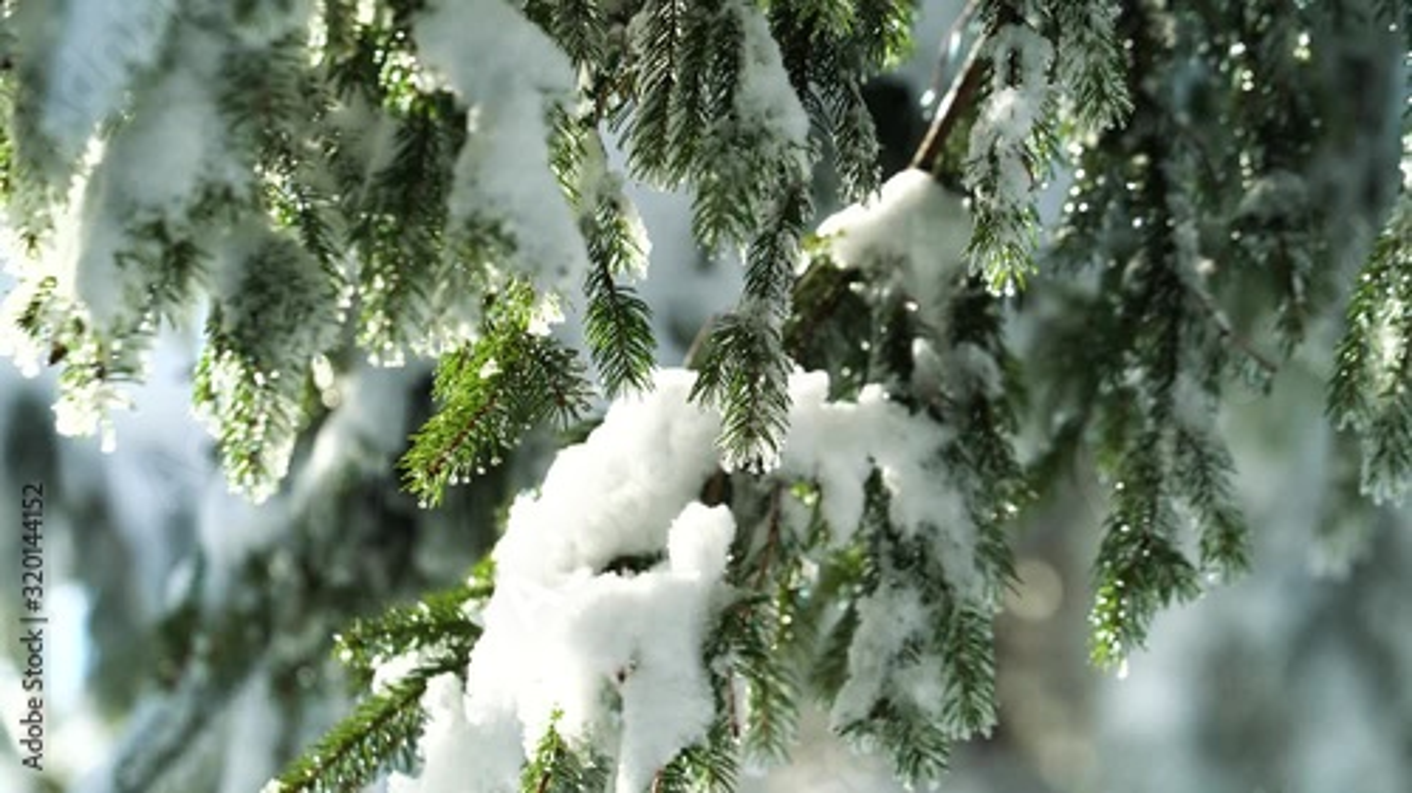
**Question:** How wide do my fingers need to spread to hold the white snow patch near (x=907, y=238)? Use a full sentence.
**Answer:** From the image, the width of the white snow patch near (x=907, y=238) is estimated at 0.08 m.

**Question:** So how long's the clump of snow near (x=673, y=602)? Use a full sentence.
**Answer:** The maximum extent of the clump of snow near (x=673, y=602) is roughly 0.32 m.

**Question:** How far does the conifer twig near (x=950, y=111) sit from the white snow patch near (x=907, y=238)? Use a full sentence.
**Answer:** The vector from the white snow patch near (x=907, y=238) to the conifer twig near (x=950, y=111) has a length of 0.08 m.

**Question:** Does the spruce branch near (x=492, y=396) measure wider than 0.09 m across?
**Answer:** no

